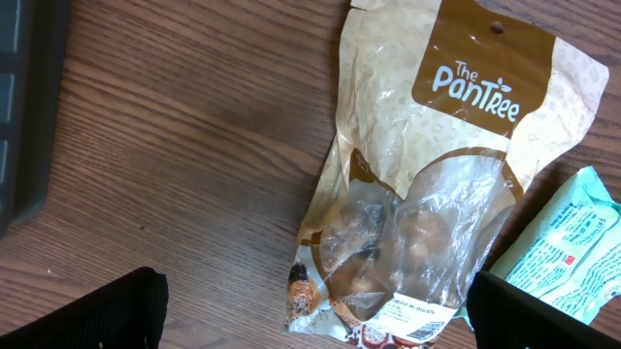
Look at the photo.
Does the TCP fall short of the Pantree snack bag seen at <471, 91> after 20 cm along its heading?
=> No.
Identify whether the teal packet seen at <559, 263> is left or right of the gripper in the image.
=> Right.
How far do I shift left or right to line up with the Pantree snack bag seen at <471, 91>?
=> 8.1 cm right.
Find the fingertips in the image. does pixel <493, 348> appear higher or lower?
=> Lower.
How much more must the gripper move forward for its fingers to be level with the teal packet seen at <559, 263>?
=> Roughly 7.4 cm.
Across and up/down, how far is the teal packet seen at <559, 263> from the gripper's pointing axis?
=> 14.9 cm right, 5.7 cm down.
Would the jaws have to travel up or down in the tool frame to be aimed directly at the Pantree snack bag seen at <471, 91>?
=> Up.
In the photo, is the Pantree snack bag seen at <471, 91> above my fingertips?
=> Yes.
